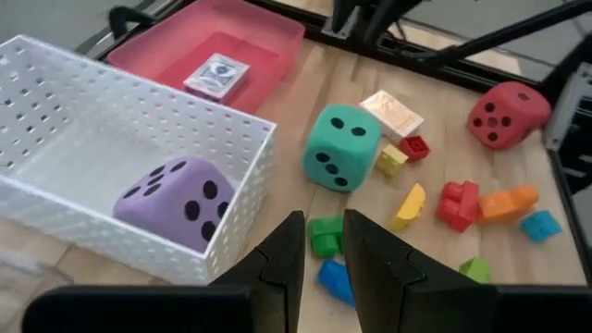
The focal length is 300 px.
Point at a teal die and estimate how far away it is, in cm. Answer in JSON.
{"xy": [344, 137], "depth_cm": 35.1}
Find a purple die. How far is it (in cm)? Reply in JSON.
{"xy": [176, 203], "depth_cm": 24.1}
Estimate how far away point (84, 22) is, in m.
2.095
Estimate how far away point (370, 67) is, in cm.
58.5
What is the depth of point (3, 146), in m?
0.317
